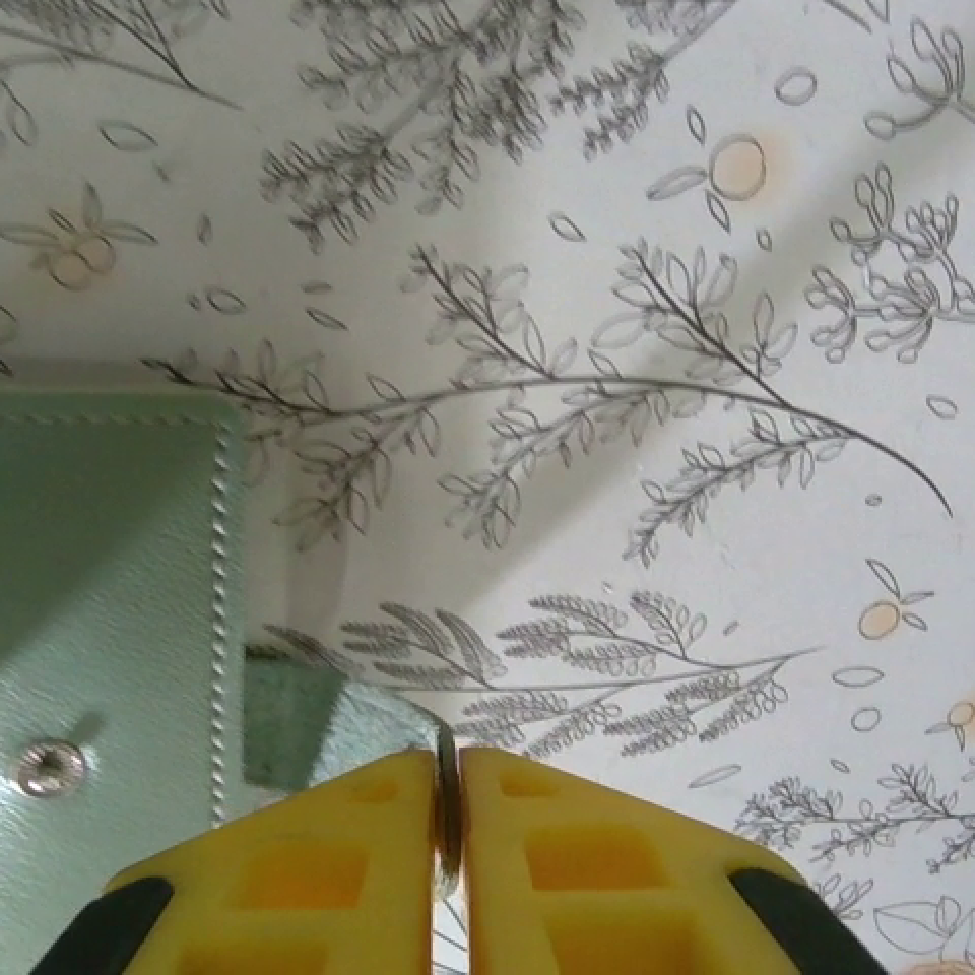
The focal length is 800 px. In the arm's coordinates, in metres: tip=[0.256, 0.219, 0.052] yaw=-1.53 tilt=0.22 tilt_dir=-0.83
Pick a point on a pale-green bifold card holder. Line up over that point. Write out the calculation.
Pale-green bifold card holder: pixel (13, 567)
Spot straight below the gripper: (403, 630)
Error right in the picture ≈ -0.051 m
Error up in the picture ≈ 0.023 m
Picture right, in the arm's axes = (cos(yaw), sin(yaw)) = (cos(-1.53), sin(-1.53)) = (0.041, -0.999)
Picture up, in the arm's axes = (-sin(yaw), cos(yaw)) = (0.999, 0.041)
Move = error right × picture right + error up × picture up = -0.051 × (0.041, -0.999) + 0.023 × (0.999, 0.041) = (0.021, 0.052) m
Goal = tip + move = (0.256, 0.219) + (0.021, 0.052) = (0.277, 0.271) m
Distance to move = √(0.021² + 0.052²) = 0.056 m
Already lined up (within 0.02 m)? 0.056 ≥ 0.02, so no
